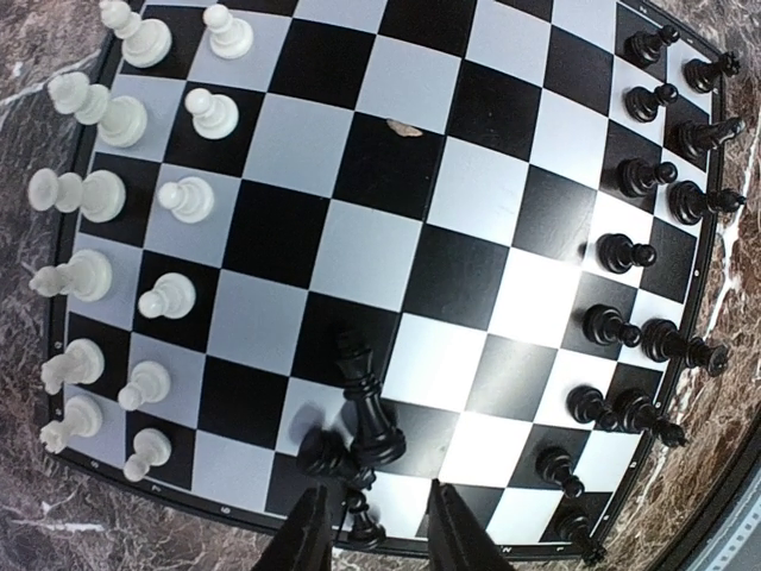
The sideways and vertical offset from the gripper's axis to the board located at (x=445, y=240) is 23 millimeters right and 46 millimeters up.
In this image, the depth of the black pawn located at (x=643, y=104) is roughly 127 millimeters.
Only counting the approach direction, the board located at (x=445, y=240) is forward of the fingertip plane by 69 millimeters.
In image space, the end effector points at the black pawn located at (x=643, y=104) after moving up.
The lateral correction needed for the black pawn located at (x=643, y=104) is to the right.
